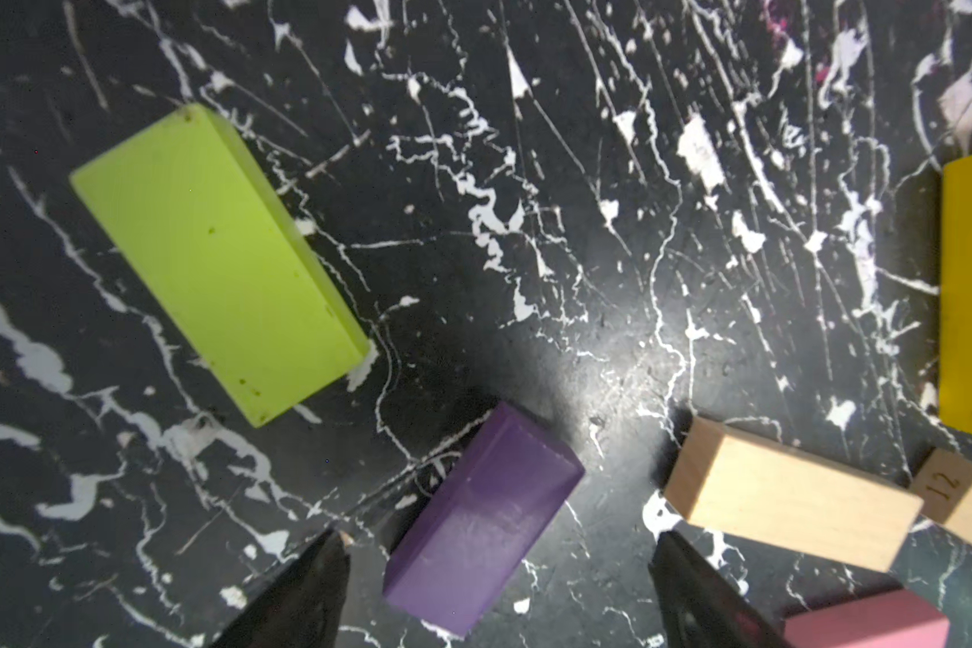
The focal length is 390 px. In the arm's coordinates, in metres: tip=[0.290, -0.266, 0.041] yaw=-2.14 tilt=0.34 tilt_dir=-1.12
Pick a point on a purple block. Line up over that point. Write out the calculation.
Purple block: at (484, 518)
Where the gripper would land: (500, 521)
Gap right in the picture ≈ -0.005 m
Gap up in the picture ≈ 0.002 m
Picture right, in the arm's axes = (cos(yaw), sin(yaw)) = (cos(-2.14), sin(-2.14)) = (-0.539, -0.842)
Picture up, in the arm's axes = (-sin(yaw), cos(yaw)) = (0.842, -0.539)
Move = gap right × picture right + gap up × picture up = -0.005 × (-0.539, -0.842) + 0.002 × (0.842, -0.539) = (0.004, 0.003) m
Goal = tip + move = (0.290, -0.266) + (0.004, 0.003) = (0.294, -0.263) m
Distance to move = √(0.004² + 0.003²) = 0.005 m
Already lined up (within 0.02 m)? 0.005 < 0.02, so yes
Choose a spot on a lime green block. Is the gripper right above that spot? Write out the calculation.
Lime green block: at (219, 263)
Where the gripper would land: (500, 521)
Gap right in the picture ≈ -0.062 m
Gap up in the picture ≈ 0.067 m
Picture right, in the arm's axes = (cos(yaw), sin(yaw)) = (cos(-2.14), sin(-2.14)) = (-0.539, -0.842)
Picture up, in the arm's axes = (-sin(yaw), cos(yaw)) = (0.842, -0.539)
Move = gap right × picture right + gap up × picture up = -0.062 × (-0.539, -0.842) + 0.067 × (0.842, -0.539) = (0.090, 0.016) m
Goal = tip + move = (0.290, -0.266) + (0.090, 0.016) = (0.380, -0.250) m
Distance to move = √(0.090² + 0.016²) = 0.091 m
Lined up (within 0.02 m)? 0.091 ≥ 0.02, so no
